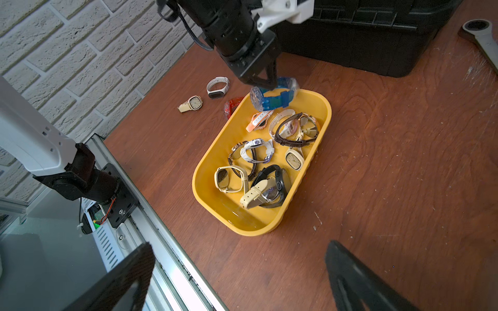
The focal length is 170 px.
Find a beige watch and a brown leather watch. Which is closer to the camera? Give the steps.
Beige watch: at (192, 104), depth ~ 48.4 cm
Brown leather watch: at (312, 132), depth ~ 31.0 cm
Comparison: 31.0 < 48.4
Answer: brown leather watch
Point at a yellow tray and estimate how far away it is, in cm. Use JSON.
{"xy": [255, 221], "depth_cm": 28.9}
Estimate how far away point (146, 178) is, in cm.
42.8
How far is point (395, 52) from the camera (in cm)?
29.4
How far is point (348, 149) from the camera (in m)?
0.296
